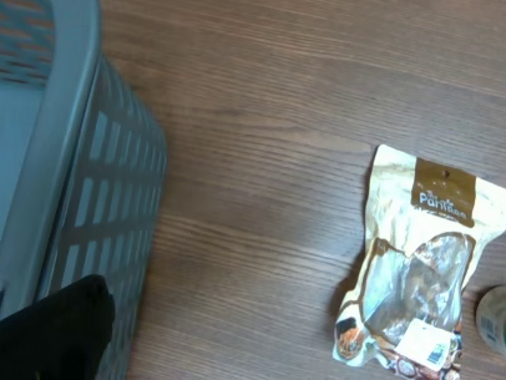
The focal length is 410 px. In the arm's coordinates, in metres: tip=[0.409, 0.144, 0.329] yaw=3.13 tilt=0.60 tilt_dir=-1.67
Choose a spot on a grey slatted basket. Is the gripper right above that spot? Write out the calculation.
Grey slatted basket: at (40, 143)
Where the gripper would land: (290, 235)
Gap right in the picture ≈ -0.101 m
Gap up in the picture ≈ 0.047 m
Picture right, in the arm's axes = (cos(yaw), sin(yaw)) = (cos(3.13), sin(3.13)) = (-1.000, 0.012)
Picture up, in the arm's axes = (-sin(yaw), cos(yaw)) = (-0.012, -1.000)
Move = gap right × picture right + gap up × picture up = -0.101 × (-1.000, 0.012) + 0.047 × (-0.012, -1.000) = (0.100, -0.048) m
Target = tip + move = (0.409, 0.144) + (0.100, -0.048) = (0.509, 0.096) m
Length of the move = √(0.100² + (-0.048)²) = 0.111 m
Lined up (within 0.02 m)? 0.111 ≥ 0.02, so no
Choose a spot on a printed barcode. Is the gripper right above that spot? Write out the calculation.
Printed barcode: at (436, 355)
Where the gripper would land: (290, 235)
Gap right in the picture ≈ 0.142 m
Gap up in the picture ≈ -0.112 m
Picture right, in the arm's axes = (cos(yaw), sin(yaw)) = (cos(3.13), sin(3.13)) = (-1.000, 0.012)
Picture up, in the arm's axes = (-sin(yaw), cos(yaw)) = (-0.012, -1.000)
Move = gap right × picture right + gap up × picture up = 0.142 × (-1.000, 0.012) + (-0.112) × (-0.012, -1.000) = (-0.141, 0.114) m
Target = tip + move = (0.409, 0.144) + (-0.141, 0.114) = (0.268, 0.258) m
Length of the move = √((-0.141)² + 0.114²) = 0.181 m
Lined up (within 0.02 m)? 0.181 ≥ 0.02, so no
